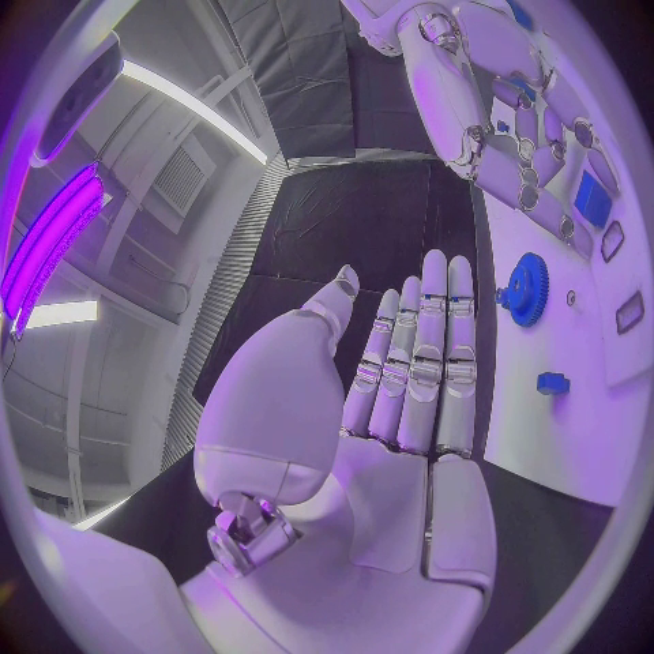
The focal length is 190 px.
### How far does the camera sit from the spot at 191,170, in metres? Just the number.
1.43

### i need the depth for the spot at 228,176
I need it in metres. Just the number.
1.75

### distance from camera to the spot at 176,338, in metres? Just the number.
1.39

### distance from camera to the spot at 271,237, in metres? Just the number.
1.14

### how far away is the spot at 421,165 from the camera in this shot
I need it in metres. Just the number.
0.85

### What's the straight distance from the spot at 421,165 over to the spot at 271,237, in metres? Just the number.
1.02

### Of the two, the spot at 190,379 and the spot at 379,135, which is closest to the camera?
spot at 379,135

